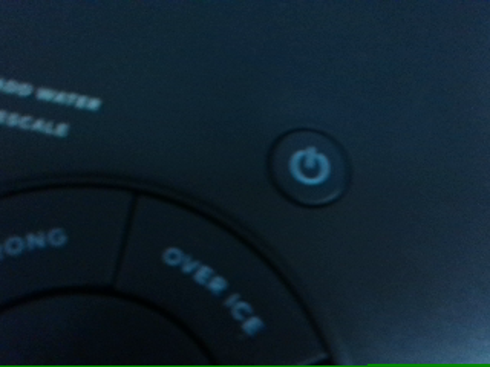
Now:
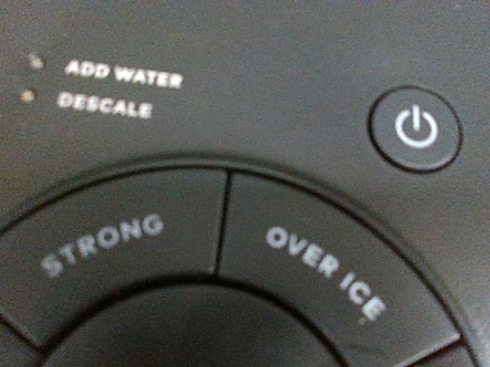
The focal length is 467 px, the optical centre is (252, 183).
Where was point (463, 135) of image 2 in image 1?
[351, 176]
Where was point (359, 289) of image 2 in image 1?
[241, 308]
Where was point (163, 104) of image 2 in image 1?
[79, 126]
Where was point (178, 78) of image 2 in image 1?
[96, 103]
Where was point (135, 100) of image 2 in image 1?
[53, 119]
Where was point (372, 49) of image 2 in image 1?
[279, 93]
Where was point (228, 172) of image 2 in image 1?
[135, 194]
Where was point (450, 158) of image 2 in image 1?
[338, 196]
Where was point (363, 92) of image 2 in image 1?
[266, 130]
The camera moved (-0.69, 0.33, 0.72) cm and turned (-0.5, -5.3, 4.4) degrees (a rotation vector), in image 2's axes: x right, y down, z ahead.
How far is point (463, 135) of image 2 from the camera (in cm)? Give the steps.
Same point in image 1: (351, 176)
Lens distortion: small
Corrected for the turn = (351, 176) rotated by (0.5, 5.3, -4.4) degrees = (396, 162)
Disparity in x = 396 - 463 = -67 px
Pixels from centre = 396 - 252 = 144 px
Depth = (focal length * move right - pixels from centre * move ahead) / disparity = (467 * (-0.69) - 144 * 0.72) / (-67) = (-322.23 - 103.68) / (-67) = -425.91 / (-67) = 6.4 cm
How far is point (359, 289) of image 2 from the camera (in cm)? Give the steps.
Same point in image 1: (241, 308)
Lens distortion: small
Corrected for the turn = (241, 308) rotated by (0.5, 5.3, -4.4) degrees = (294, 303)
Disparity in x = 294 - 359 = -65 px
Pixels from centre = 294 - 252 = 42 px
Depth = (focal length * move right - pixels from centre * move ahead) / disparity = (467 * (-0.69) - 42 * 0.72) / (-65) = (-322.23 - 30.24) / (-65) = -352.47 / (-65) = 5.4 cm
